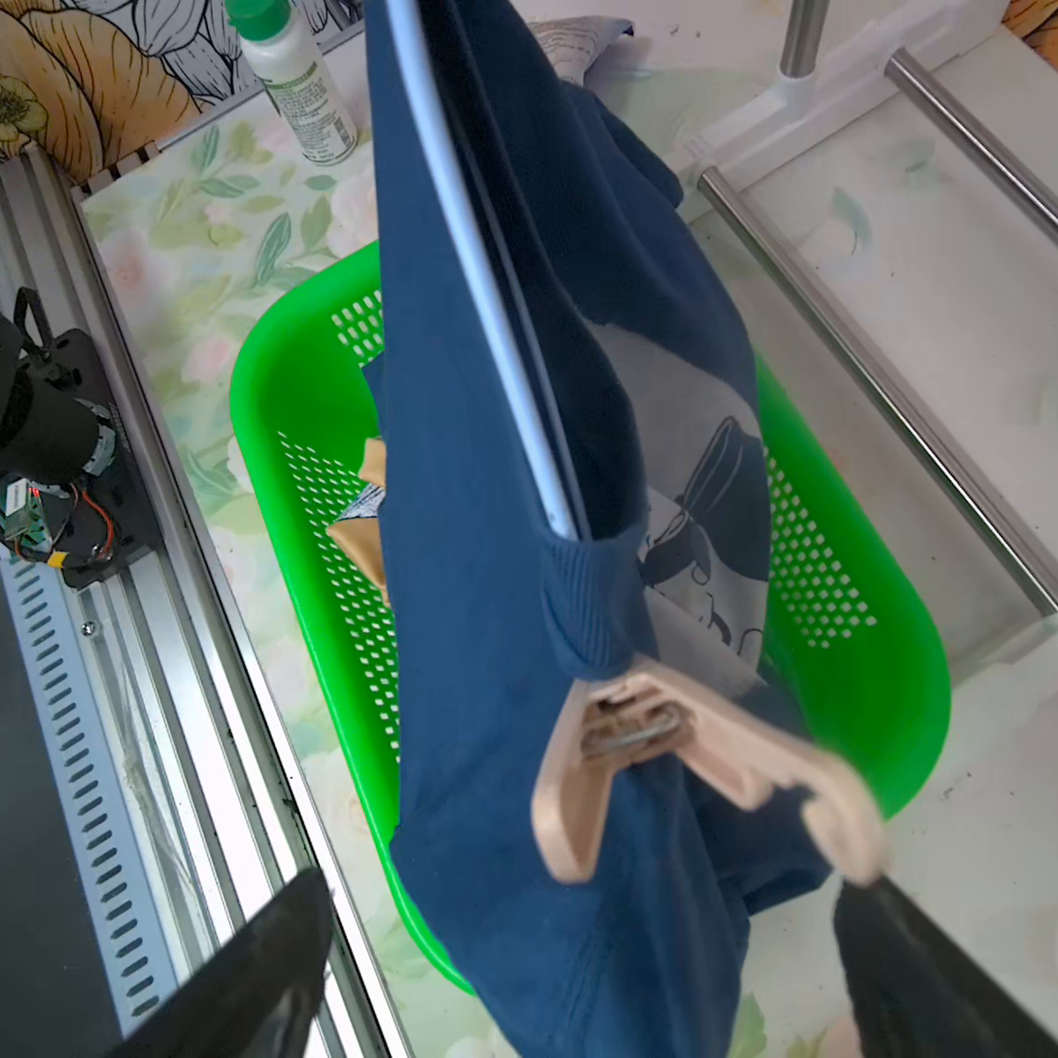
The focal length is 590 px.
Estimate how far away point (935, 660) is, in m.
0.26
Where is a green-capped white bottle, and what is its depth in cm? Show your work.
Location: (294, 83)
Edge pixels: (264, 89), (324, 61)
Apparent span = √((324 − 264)² + (89 − 61)²) = 66 px
True span ≈ 4.8 cm
Distance from the camera = focal length × true span / apparent span = 590 × 4.8 / 66 = 42.9 cm
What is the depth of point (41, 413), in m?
0.39
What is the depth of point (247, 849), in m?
0.37
